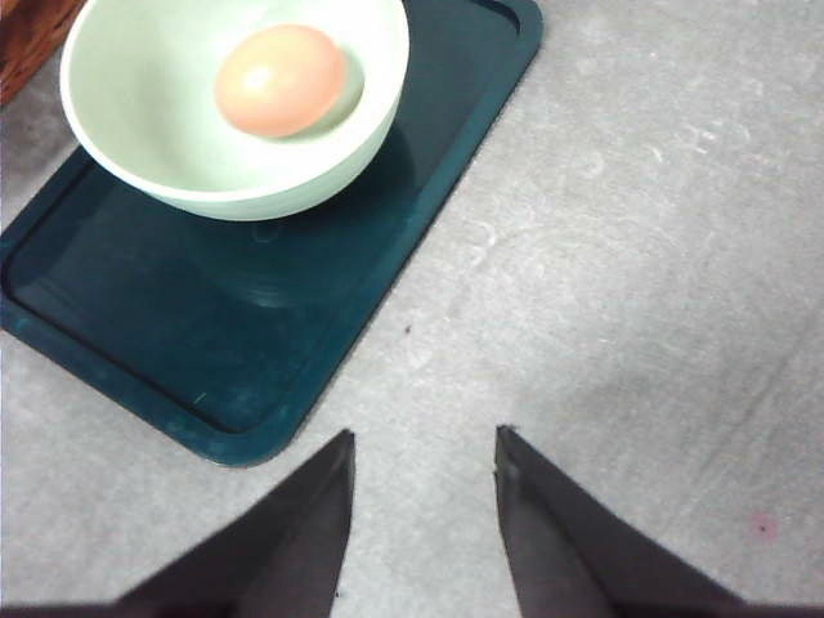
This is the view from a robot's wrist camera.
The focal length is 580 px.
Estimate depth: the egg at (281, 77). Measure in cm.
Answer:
Approximately 24 cm.
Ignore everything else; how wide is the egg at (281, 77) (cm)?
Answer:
6 cm, roughly.
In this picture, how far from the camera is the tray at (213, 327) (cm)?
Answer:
Close to 25 cm.
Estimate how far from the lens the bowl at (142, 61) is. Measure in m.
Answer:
Looks like 0.26 m.
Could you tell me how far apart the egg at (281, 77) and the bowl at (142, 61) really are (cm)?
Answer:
About 7 cm.
